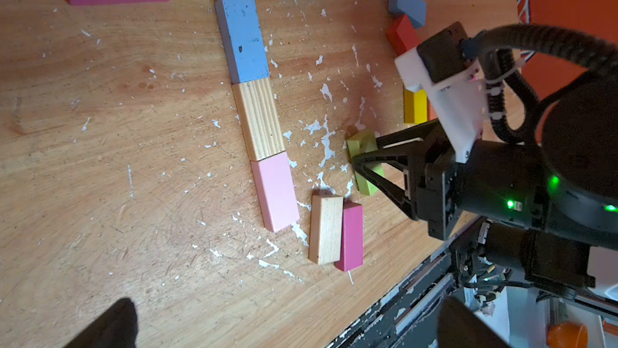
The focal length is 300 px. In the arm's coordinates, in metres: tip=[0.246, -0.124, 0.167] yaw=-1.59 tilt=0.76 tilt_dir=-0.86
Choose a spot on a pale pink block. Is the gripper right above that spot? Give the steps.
Pale pink block: pixel (274, 192)
Going straight down, the gripper lands at: (166, 219)
Gap right in the image ≈ 0.084 m
Gap up in the image ≈ 0.014 m
Image right, in the arm's axes = (cos(yaw), sin(yaw)) = (cos(-1.59), sin(-1.59)) = (-0.019, -1.000)
Image up, in the arm's axes = (-sin(yaw), cos(yaw)) = (1.000, -0.019)
Move = gap right × image right + gap up × image up = 0.084 × (-0.019, -1.000) + 0.014 × (1.000, -0.019) = (0.012, -0.084) m
Target = tip + move = (0.246, -0.124) + (0.012, -0.084) = (0.258, -0.208) m
Distance to move = √(0.012² + (-0.084)²) = 0.085 m
Lined up (within 0.02 m)? 0.085 ≥ 0.02, so no
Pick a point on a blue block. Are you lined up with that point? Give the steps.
Blue block: pixel (242, 38)
Going straight down, the gripper lands at: (166, 219)
Gap right in the image ≈ 0.052 m
Gap up in the image ≈ 0.128 m
Image right, in the arm's axes = (cos(yaw), sin(yaw)) = (cos(-1.59), sin(-1.59)) = (-0.019, -1.000)
Image up, in the arm's axes = (-sin(yaw), cos(yaw)) = (1.000, -0.019)
Move = gap right × image right + gap up × image up = 0.052 × (-0.019, -1.000) + 0.128 × (1.000, -0.019) = (0.127, -0.054) m
Target = tip + move = (0.246, -0.124) + (0.127, -0.054) = (0.373, -0.178) m
Distance to move = √(0.127² + (-0.054)²) = 0.138 m
Lined up (within 0.02 m)? 0.138 ≥ 0.02, so no
